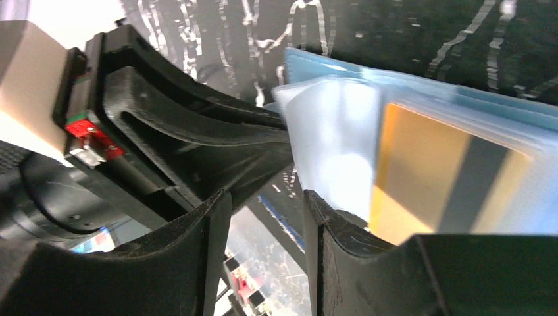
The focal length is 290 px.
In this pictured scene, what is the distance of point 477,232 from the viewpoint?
114mm

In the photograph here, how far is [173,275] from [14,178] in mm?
112

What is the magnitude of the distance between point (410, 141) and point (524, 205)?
4.4 cm

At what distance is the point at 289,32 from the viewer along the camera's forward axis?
6.76 inches

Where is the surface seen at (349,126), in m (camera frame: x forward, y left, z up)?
(0.155, -0.038, 0.019)

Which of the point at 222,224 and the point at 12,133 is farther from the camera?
the point at 222,224

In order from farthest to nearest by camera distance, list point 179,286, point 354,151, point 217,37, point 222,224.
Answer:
1. point 217,37
2. point 354,151
3. point 222,224
4. point 179,286

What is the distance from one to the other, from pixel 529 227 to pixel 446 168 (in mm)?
32

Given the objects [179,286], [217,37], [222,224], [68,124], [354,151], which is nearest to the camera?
[179,286]

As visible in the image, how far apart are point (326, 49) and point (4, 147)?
0.519 feet

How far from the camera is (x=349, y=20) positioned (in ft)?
0.440

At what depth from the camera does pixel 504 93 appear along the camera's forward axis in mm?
98

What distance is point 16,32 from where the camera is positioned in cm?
10.2

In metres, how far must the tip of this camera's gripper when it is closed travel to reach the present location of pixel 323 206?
0.044

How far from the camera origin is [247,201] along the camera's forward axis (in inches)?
6.95

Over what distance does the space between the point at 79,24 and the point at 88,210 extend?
0.496m

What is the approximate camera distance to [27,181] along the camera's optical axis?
5.00 inches

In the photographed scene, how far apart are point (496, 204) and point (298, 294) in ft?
1.213

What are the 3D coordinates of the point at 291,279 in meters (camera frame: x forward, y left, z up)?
(0.410, -0.017, -0.171)

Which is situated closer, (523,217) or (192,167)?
(523,217)

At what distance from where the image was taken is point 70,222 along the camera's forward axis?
13.7cm

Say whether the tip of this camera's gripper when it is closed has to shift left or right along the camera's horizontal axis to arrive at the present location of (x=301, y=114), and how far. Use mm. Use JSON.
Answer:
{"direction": "right", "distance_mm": 20}

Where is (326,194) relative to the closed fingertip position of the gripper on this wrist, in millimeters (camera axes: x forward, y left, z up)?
(45, -39, -5)

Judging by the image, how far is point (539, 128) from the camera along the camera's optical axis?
0.091 m

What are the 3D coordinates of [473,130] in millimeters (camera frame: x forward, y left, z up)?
(100, -69, 11)

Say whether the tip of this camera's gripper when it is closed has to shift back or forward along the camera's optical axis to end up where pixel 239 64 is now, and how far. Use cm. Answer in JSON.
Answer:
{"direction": "forward", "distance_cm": 8.9}
